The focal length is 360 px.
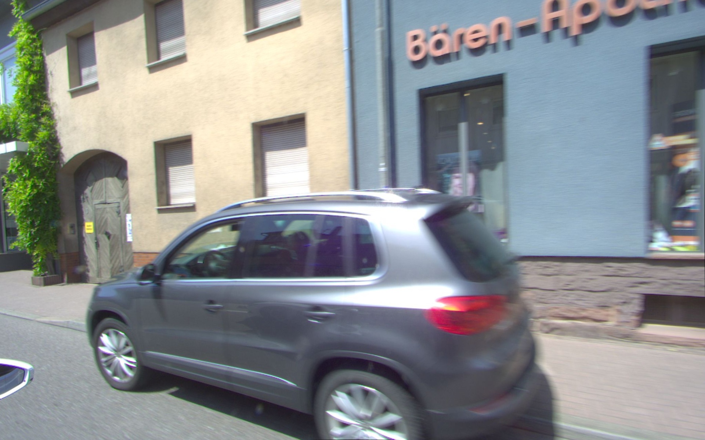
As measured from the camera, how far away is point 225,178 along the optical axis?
6.36 metres

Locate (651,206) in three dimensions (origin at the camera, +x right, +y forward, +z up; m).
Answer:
(3.27, 3.95, 0.21)

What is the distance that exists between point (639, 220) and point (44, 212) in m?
11.3

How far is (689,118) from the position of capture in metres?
4.03

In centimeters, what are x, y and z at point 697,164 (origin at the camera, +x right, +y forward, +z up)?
(381, 398, 66)

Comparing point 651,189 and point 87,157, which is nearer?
point 651,189

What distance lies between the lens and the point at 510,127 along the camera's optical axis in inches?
170

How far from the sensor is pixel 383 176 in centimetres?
478

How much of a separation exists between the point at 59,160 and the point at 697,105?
11.8 meters

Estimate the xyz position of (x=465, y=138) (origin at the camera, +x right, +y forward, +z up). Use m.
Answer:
(1.48, 4.74, 1.11)

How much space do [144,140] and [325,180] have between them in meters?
4.29

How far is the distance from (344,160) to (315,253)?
3227 millimetres

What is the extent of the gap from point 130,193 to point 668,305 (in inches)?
353

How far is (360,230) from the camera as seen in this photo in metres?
2.28

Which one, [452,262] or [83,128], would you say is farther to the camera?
[83,128]

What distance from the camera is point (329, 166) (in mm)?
5423

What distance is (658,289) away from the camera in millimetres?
3787

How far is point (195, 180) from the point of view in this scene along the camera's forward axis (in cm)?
671

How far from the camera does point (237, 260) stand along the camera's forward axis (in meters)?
2.60

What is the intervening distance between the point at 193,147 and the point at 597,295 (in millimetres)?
6932

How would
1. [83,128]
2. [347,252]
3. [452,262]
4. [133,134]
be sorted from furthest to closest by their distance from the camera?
[83,128]
[133,134]
[347,252]
[452,262]

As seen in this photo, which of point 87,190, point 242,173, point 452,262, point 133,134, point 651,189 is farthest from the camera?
point 87,190

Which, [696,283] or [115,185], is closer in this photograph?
[696,283]
